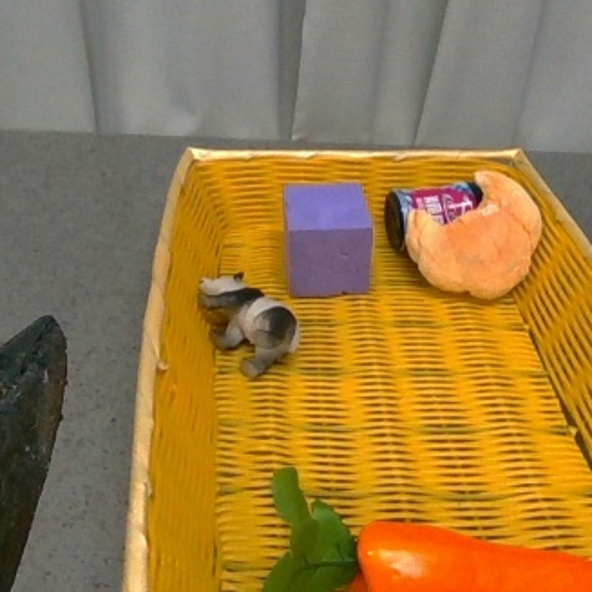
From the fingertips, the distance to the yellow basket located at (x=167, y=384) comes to 29.2 cm.
